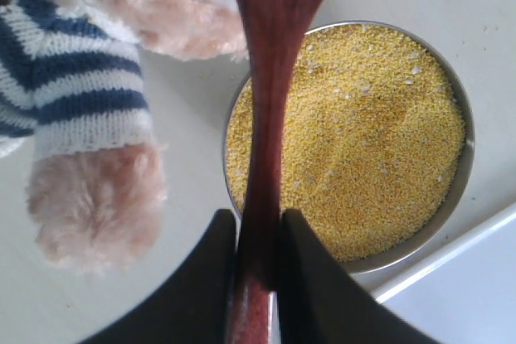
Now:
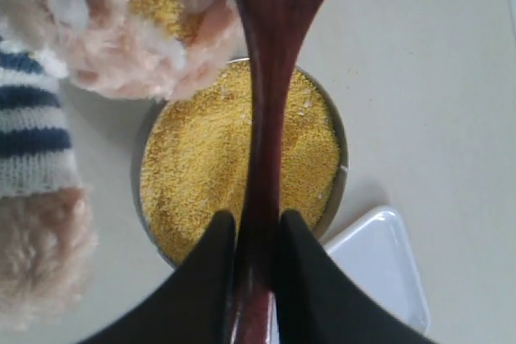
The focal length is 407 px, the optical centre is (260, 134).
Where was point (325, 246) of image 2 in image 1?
[464, 239]
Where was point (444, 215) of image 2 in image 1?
out of view
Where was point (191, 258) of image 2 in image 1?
on the gripper
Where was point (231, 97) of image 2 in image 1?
[320, 70]
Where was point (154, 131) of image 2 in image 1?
[238, 111]
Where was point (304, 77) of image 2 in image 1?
[408, 39]
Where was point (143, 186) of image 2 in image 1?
[231, 166]
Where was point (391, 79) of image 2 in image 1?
out of view
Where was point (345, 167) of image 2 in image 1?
[472, 142]
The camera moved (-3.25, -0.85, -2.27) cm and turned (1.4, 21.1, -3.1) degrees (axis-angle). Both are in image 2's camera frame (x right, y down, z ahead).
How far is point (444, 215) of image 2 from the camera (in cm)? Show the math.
In image 1: out of view, so can't triangulate
Depth by eye ~ 48.0 cm
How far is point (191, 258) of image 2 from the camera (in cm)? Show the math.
In image 1: it moves with the camera, so can't triangulate
Depth by eye ~ 8.8 cm
